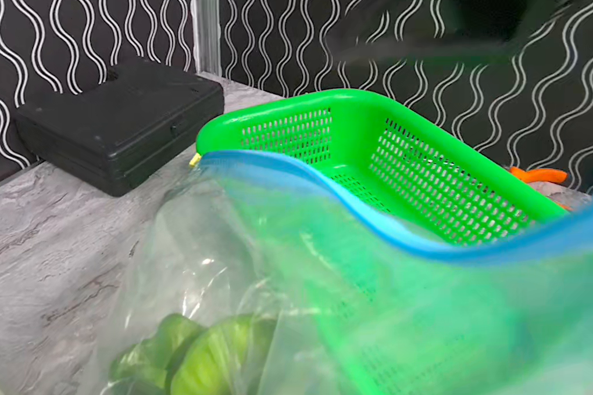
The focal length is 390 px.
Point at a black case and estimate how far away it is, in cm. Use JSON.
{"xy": [109, 135], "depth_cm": 46.4}
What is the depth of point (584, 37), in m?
0.491
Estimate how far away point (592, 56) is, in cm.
49.5
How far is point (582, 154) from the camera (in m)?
0.557
